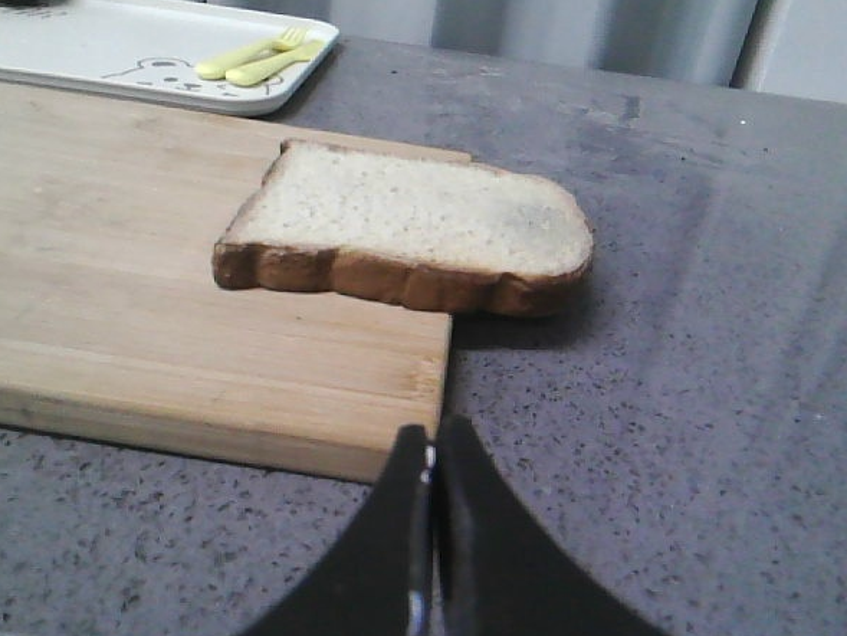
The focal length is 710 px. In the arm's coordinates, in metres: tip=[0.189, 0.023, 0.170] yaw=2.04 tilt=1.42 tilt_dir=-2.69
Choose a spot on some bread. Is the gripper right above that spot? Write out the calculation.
Bread: pixel (419, 233)
Where the gripper would land: below the image
Gap right in the image ≈ -0.004 m
Gap up in the image ≈ 0.157 m
Image right, in the arm's axes = (cos(yaw), sin(yaw)) = (cos(2.04), sin(2.04)) = (-0.452, 0.892)
Image up, in the arm's axes = (-sin(yaw), cos(yaw)) = (-0.892, -0.452)
Move = gap right × image right + gap up × image up = -0.004 × (-0.452, 0.892) + 0.157 × (-0.892, -0.452) = (-0.138, -0.075) m
Target = tip + move = (0.189, 0.023) + (-0.138, -0.075) = (0.051, -0.052) m
Length of the move = √((-0.138)² + (-0.075)²) = 0.157 m
Lined up (within 0.02 m)? 0.157 ≥ 0.02, so no
